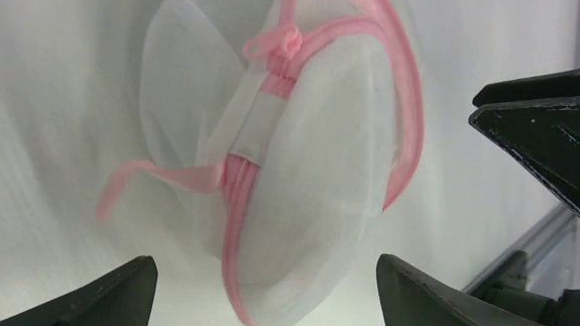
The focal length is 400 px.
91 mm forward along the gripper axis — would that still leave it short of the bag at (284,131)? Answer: No.
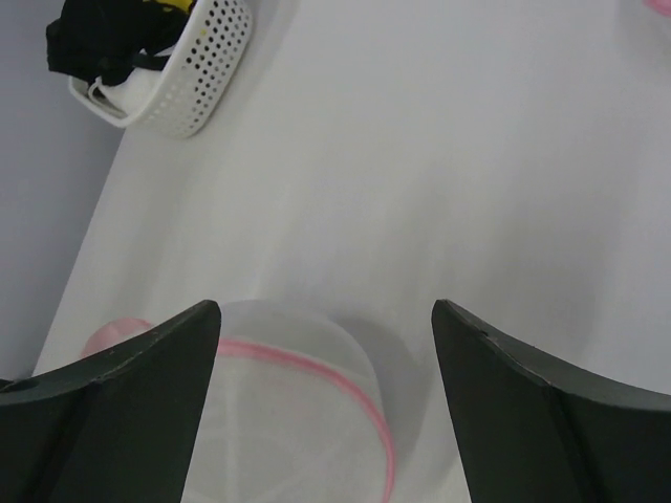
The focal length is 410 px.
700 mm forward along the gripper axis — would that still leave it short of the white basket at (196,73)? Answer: No.
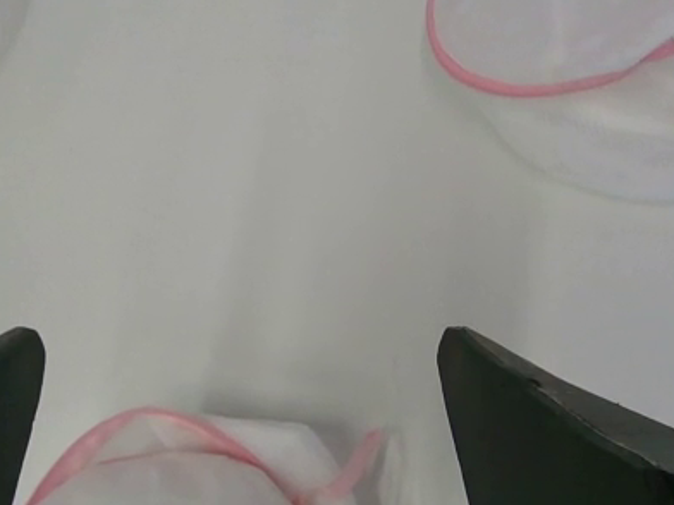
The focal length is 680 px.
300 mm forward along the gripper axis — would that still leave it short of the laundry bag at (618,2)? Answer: No.
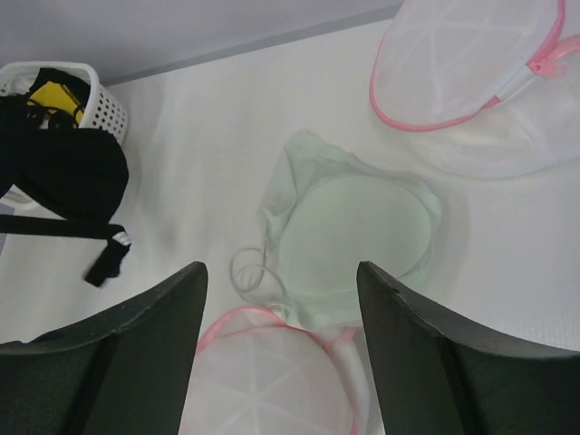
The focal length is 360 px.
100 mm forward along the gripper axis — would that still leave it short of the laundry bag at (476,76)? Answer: Yes.
